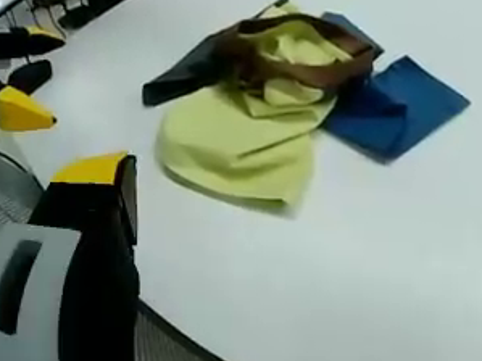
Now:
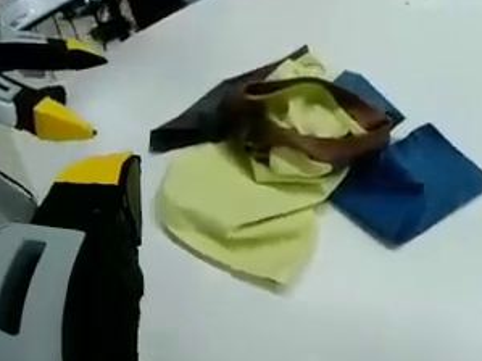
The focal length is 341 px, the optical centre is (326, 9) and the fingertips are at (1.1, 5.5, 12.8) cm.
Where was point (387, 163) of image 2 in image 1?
[371, 90]
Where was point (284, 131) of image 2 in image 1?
[276, 63]
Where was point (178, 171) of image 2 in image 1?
[176, 113]
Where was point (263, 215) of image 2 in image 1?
[262, 143]
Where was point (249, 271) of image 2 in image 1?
[253, 196]
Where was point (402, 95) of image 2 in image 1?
[378, 36]
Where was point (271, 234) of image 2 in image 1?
[270, 161]
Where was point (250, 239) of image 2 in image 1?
[251, 168]
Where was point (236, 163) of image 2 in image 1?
[231, 102]
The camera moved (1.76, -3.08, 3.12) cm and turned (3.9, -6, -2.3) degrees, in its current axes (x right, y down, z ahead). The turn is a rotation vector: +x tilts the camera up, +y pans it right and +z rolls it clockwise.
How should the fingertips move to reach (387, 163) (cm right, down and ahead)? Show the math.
Same point in image 1: (371, 90)
Lens distortion: too large to triangulate
Depth by eye ≈ 25.0 cm
Right of the camera ≈ 4.8 cm
Down from the camera ≈ 12.4 cm
Offset = (right, down, depth) − fingertips = (4.8, 12.4, 25.0) − (1.1, 5.5, 12.8) = (3.7, 6.9, 12.2) cm
Between the fingers? no
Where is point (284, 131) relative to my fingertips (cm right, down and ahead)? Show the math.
Same point in image 1: (276, 63)
Lens distortion: too large to triangulate
Depth by eye ≈ 24.9 cm
Right of the camera ≈ -3.2 cm
Down from the camera ≈ 9.4 cm
Offset = (right, down, depth) − fingertips = (-3.2, 9.4, 24.9) − (1.1, 5.5, 12.8) = (-4.3, 3.9, 12.1) cm
Between the fingers? no
